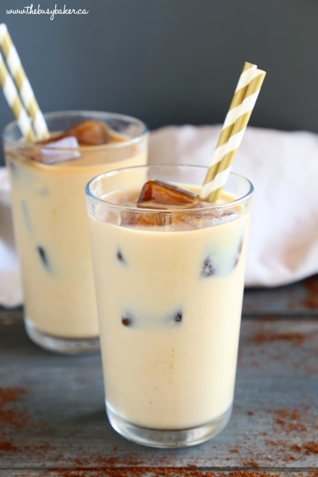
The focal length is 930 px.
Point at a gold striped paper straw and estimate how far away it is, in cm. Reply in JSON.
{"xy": [232, 131], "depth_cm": 45.6}
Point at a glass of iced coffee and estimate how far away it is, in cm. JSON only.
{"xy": [168, 300], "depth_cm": 45.6}
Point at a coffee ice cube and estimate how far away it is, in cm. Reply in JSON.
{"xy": [165, 193], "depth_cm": 47.1}
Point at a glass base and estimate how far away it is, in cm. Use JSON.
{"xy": [168, 433], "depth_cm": 48.6}
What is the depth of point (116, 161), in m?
0.554
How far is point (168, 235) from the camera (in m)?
0.441
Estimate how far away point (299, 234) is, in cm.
70.3
